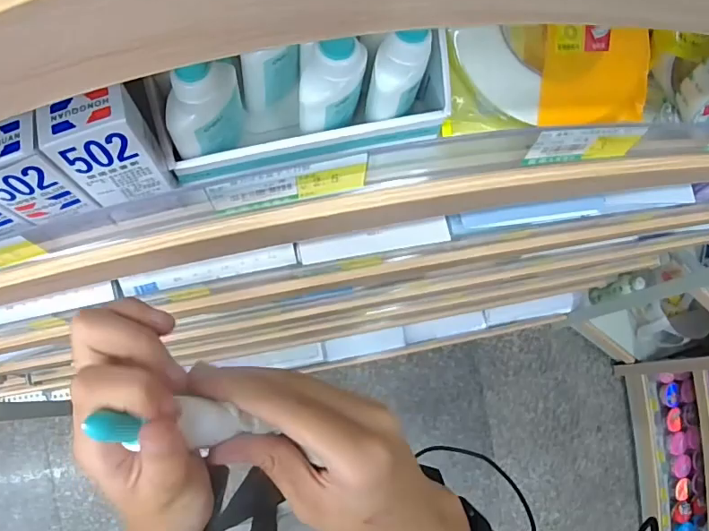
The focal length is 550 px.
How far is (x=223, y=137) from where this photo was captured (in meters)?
0.267

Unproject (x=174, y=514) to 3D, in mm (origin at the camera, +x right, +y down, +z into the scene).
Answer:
(-74, 106, 207)

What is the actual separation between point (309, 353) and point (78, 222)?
0.974 m

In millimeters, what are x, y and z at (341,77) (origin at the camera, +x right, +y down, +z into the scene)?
(-3, -84, 237)

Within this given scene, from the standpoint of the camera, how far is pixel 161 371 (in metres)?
0.197

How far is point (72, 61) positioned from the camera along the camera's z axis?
0.118 meters

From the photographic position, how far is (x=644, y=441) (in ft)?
4.411

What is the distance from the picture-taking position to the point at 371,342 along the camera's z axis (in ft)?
4.111

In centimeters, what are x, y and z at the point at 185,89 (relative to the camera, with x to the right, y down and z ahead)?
(-6.8, -7.6, 21.7)

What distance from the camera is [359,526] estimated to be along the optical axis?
0.742 feet

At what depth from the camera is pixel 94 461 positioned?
188mm

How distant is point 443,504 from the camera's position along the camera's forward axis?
265 millimetres

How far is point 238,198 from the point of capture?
10.64 inches
